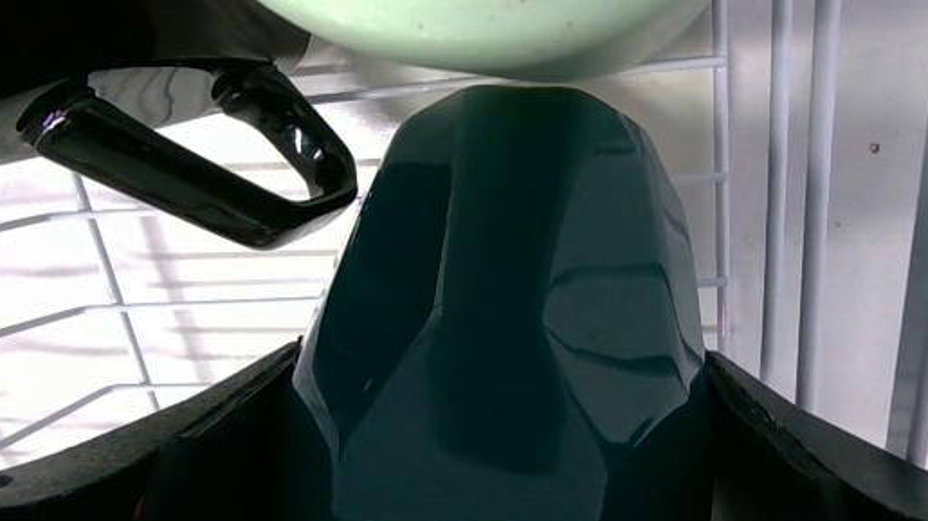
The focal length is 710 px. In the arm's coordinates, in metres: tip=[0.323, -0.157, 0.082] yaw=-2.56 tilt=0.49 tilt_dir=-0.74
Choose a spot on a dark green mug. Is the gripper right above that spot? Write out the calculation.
Dark green mug: at (518, 256)
Going straight down, the gripper lands at: (504, 362)
Gap right in the image ~ 0.008 m
Gap up in the image ~ 0.036 m
Image right, in the arm's axes = (cos(yaw), sin(yaw)) = (cos(-2.56), sin(-2.56)) = (-0.836, -0.549)
Image up, in the arm's axes = (-sin(yaw), cos(yaw)) = (0.549, -0.836)
Move = gap right * image right + gap up * image up = 0.008 * (-0.836, -0.549) + 0.036 * (0.549, -0.836) = (0.013, -0.034) m
Goal = tip + move = (0.323, -0.157) + (0.013, -0.034) = (0.336, -0.191) m
Length of the move = sqrt(0.013**2 + (-0.034)**2) = 0.036 m
Lined up (within 0.02 m)? 0.036 >= 0.02, so no
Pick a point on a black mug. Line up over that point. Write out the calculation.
Black mug: at (190, 163)
Going straight down, the gripper lands at: (504, 362)
Gap right in the image ~ -0.053 m
Gap up in the image ~ 0.045 m
Image right, in the arm's axes = (cos(yaw), sin(yaw)) = (cos(-2.56), sin(-2.56)) = (-0.836, -0.549)
Image up, in the arm's axes = (-sin(yaw), cos(yaw)) = (0.549, -0.836)
Move = gap right * image right + gap up * image up = -0.053 * (-0.836, -0.549) + 0.045 * (0.549, -0.836) = (0.069, -0.009) m
Goal = tip + move = (0.323, -0.157) + (0.069, -0.009) = (0.392, -0.166) m
Length of the move = sqrt(0.069**2 + (-0.009)**2) = 0.070 m
Lined up before moving (within 0.02 m)? 0.070 >= 0.02, so no
